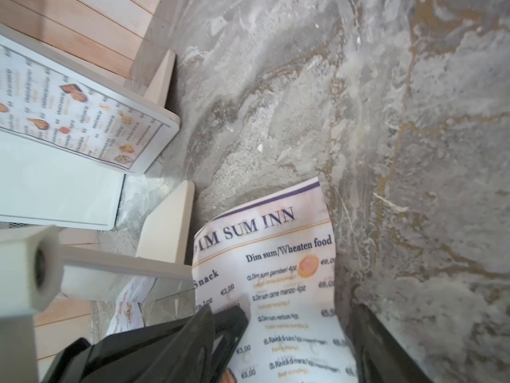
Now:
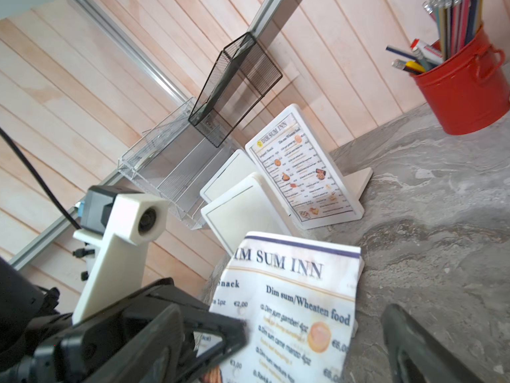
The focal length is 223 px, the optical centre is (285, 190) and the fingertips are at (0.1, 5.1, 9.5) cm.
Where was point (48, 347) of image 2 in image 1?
out of view
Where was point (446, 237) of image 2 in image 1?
[251, 102]
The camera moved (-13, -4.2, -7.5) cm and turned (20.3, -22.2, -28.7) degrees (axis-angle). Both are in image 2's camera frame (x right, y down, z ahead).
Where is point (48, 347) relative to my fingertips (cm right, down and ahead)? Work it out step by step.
In image 1: out of view, so can't triangulate
Estimated depth ≈ 11.3 cm
Right of the camera ≈ -12.0 cm
Down from the camera ≈ 7.5 cm
From the fingertips = (right, down, depth) − fingertips = (-12.0, 7.5, 11.3) − (0.1, 5.1, 9.5) = (-12.1, 2.4, 1.8) cm
Between the fingers? no
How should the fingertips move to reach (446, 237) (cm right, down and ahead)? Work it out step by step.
In image 1: (251, 102)
Lens distortion: small
Corrected for the turn = (251, 102) rotated by (-20.3, 22.2, 28.7) degrees = (362, 197)
Disparity in x = 362 − 446 = -84 px
Pixels from centre = 362 − 285 = 77 px
Depth = (focal length × move right − pixels from centre × move ahead) / disparity = (223 × (-13) − 77 × (-7.5)) / (-84) = (-2899 − (-577.5)) / (-84) = -2321.5 / (-84) = 27.6 cm
Right of the camera ≈ 20.0 cm
Down from the camera ≈ 5.4 cm
From the fingertips = (right, down, depth) − fingertips = (20.0, 5.4, 27.6) − (0.1, 5.1, 9.5) = (19.9, 0.3, 18.1) cm
Between the fingers? no
